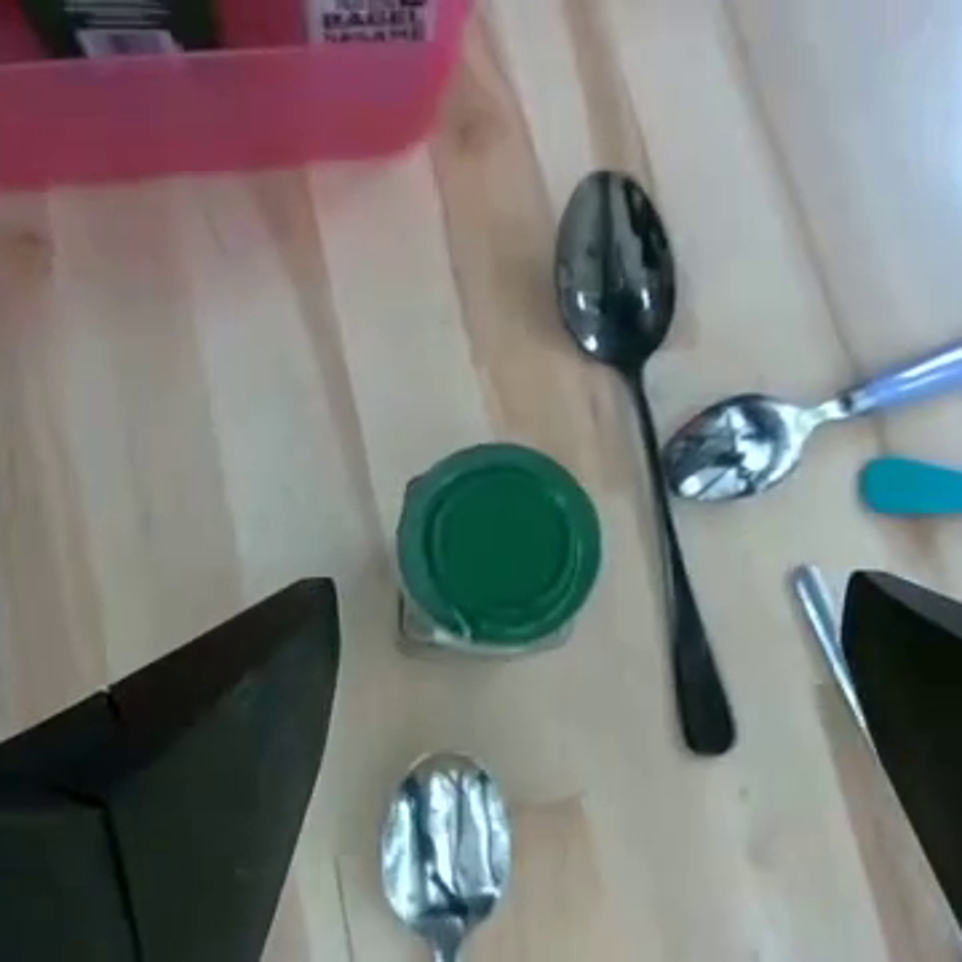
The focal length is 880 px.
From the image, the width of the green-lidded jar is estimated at 43 mm.
